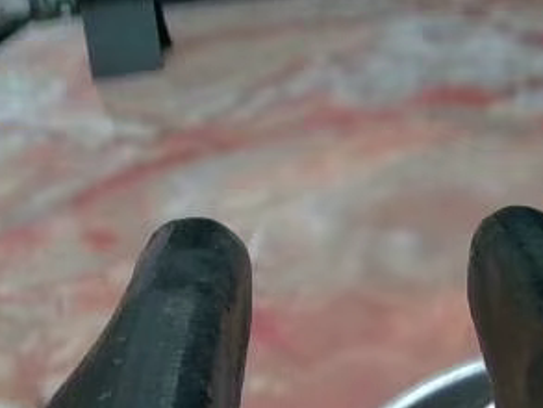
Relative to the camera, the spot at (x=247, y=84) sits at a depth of 59.5 centimeters.
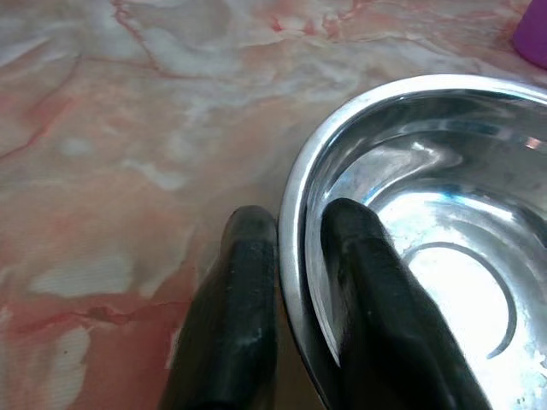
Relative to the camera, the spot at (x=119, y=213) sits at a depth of 14.4 centimeters.
